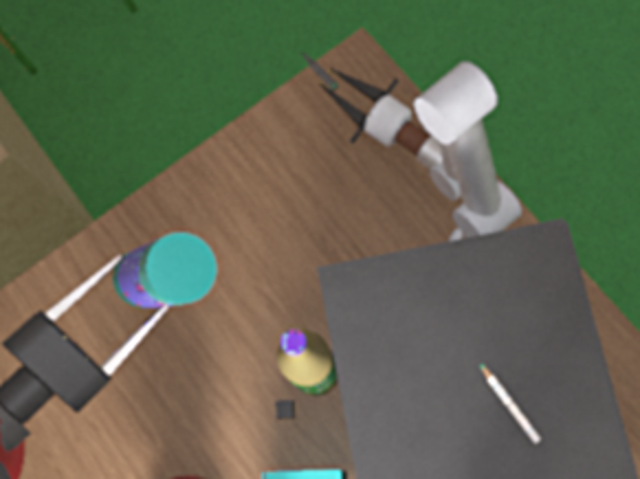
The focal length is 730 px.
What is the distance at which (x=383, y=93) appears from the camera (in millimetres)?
1242

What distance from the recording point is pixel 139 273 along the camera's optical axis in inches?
31.30

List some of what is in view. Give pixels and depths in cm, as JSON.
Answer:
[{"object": "bottle", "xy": [306, 361], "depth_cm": 97.2}]

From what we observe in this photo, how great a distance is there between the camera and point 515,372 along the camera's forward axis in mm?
794

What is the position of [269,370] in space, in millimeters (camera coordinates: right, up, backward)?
(-85, -219, -1206)

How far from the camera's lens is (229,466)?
116.2cm

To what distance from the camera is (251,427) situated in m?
1.179

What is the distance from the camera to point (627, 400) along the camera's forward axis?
3.725ft

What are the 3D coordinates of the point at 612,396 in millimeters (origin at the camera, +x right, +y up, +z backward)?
(320, -172, -776)

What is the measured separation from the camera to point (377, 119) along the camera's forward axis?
1.213 metres

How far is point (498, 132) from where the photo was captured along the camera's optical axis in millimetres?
2229
